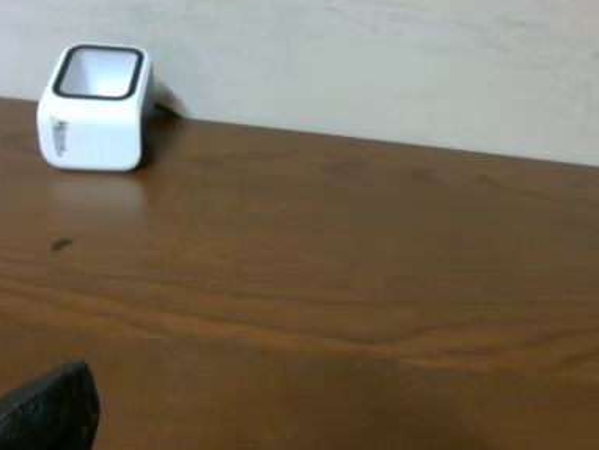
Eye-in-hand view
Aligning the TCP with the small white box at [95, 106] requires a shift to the left.
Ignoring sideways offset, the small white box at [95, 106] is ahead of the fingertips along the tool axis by 14.8 inches.
